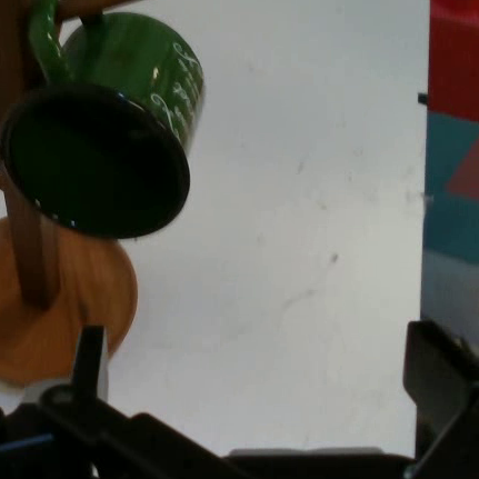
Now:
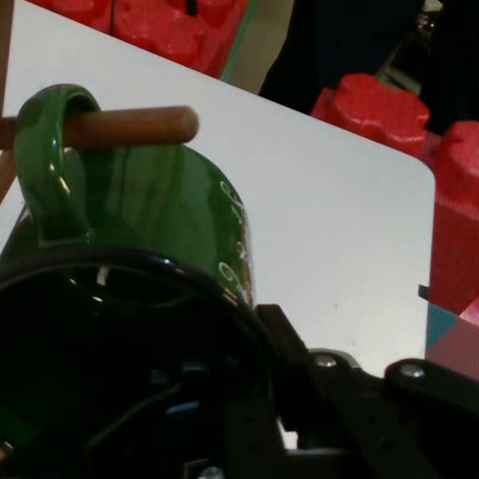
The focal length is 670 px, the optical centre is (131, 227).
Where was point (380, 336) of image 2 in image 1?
[384, 142]
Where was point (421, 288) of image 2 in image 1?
[420, 95]
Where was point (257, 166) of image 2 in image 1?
[262, 17]
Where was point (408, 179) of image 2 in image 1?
[404, 1]
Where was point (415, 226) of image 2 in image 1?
[412, 43]
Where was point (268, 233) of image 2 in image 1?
[278, 75]
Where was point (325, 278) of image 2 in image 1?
[332, 103]
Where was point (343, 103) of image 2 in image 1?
out of view
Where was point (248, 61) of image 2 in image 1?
out of view
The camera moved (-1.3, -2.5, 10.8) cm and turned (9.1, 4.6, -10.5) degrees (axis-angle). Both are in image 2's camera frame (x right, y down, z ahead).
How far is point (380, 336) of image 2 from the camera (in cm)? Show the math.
Same point in image 1: (384, 142)
Lens distortion: small
Without the rotation = (384, 142) rotated by (-9.1, -4.6, 10.5) degrees = (325, 290)
Disparity in x = 325 - 380 = -55 px
Pixels from centre = 325 - 131 = 194 px
Depth = (focal length * move right - pixels from centre * move ahead) / disparity = (670 * (-1.3) - 194 * 10.8) / (-55) = (-871 - 2095.2) / (-55) = -2966.2 / (-55) = 53.9 cm
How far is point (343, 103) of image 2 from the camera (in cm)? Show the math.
Same point in image 1: out of view, so can't triangulate
Depth by eye ≈ 83.5 cm
